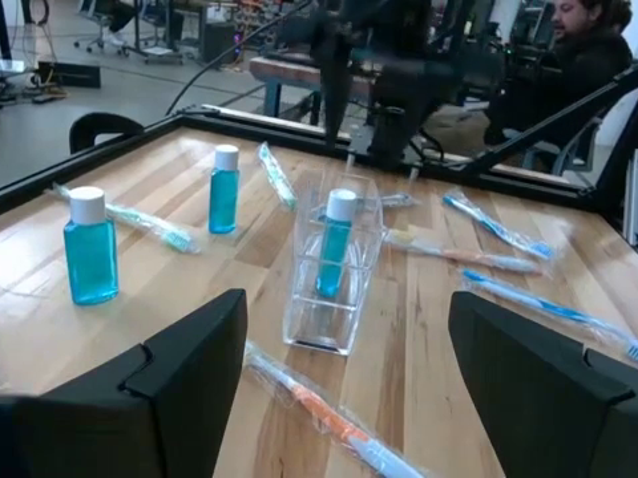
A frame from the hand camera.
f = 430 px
Input: Identify the one closer to the camera: the small blue bottle at (336, 246) or point (52, 332).
(A) the small blue bottle at (336, 246)
(B) point (52, 332)
Output: (B)
Input: What distance separates point (515, 65) from the camera?
(A) 738.3 cm
(B) 348.9 cm
(C) 164.9 cm
Output: (C)
Input: I need the actual distance from the small blue bottle at (336, 246) to the toothbrushing station at (334, 282), not the on-screen one.
(A) 6.9 cm
(B) 3.7 cm
(C) 12.7 cm
Output: (B)
